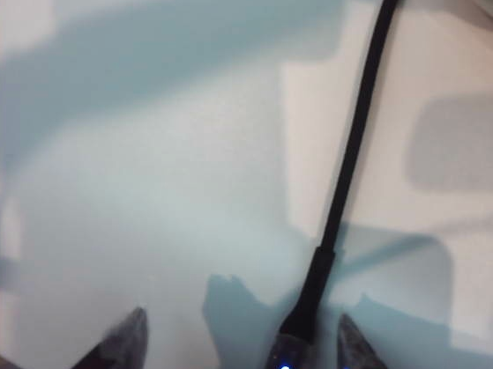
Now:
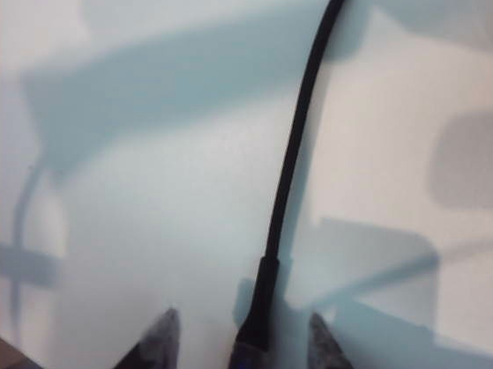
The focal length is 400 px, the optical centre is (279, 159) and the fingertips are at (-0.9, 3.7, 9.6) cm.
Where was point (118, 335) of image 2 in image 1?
[81, 332]
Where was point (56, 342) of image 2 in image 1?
[17, 342]
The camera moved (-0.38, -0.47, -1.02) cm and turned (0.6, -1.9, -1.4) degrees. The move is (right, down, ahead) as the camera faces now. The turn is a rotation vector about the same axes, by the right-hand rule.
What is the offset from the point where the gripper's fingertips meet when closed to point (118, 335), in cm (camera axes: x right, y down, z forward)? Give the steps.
In image 1: (81, 332)
Lens distortion: small
Without the rotation = (81, 332) rotated by (-0.6, 1.9, 1.4) degrees = (92, 330)
Disparity in x = 92 − 118 = -26 px
Pixels from centre = 92 − 279 = -187 px
Depth = (focal length × move right − pixels from centre × move ahead) / disparity = (400 × (-0.38) − (-187) × (-1.02)) / (-26) = (-152 − 190.74) / (-26) = -342.74 / (-26) = 13.2 cm
Right of the camera = (x − centre x) × depth / focal length = (118 − 279) × 13.2 / 400 = -5.3 cm
Down from the camera = (y − centre y) × depth / focal length = (335 − 159) × 13.2 / 400 = 5.8 cm
From the fingertips = (right, down, depth) − fingertips = (-5.3, 5.8, 13.2) − (-0.9, 3.7, 9.6) = (-4.4, 2.1, 3.6) cm
Is that point where the fingertips would close? no
